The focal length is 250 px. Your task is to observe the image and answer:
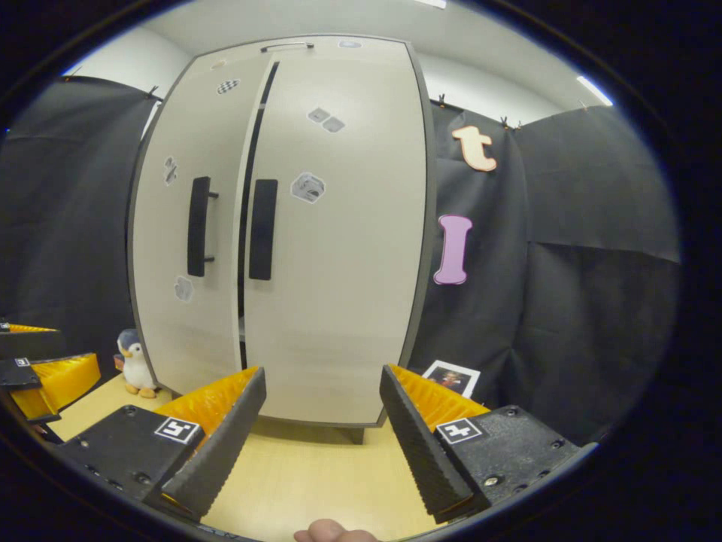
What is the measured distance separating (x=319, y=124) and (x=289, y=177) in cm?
10.1

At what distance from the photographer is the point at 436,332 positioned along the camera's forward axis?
0.963 metres

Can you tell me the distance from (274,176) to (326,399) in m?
0.419

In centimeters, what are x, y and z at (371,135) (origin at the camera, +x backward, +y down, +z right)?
(-29.2, -21.5, 2.4)

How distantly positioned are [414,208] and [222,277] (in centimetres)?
29.3

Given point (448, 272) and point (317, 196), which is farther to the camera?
point (448, 272)

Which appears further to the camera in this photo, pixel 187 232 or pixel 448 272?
pixel 448 272

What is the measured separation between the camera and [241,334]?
335mm

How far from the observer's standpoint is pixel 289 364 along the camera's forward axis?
351 millimetres

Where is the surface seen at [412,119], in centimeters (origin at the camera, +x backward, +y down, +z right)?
(-29.2, -25.7, 9.0)

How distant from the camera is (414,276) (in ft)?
1.116

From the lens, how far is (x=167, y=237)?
0.937 feet

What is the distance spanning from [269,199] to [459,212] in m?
0.777

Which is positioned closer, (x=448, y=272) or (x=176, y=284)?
(x=176, y=284)

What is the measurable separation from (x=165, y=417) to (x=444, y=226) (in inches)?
37.27

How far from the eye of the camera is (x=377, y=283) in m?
0.336

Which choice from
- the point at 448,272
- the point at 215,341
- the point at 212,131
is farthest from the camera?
the point at 448,272

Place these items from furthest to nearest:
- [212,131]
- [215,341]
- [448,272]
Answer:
[448,272] → [215,341] → [212,131]

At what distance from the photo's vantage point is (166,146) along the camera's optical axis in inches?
9.93

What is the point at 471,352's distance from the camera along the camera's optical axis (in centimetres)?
97.7

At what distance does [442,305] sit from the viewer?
937 millimetres

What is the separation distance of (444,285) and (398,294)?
64.3 cm

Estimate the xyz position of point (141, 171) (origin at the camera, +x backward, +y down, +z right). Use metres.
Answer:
(-0.257, -0.213, -0.376)
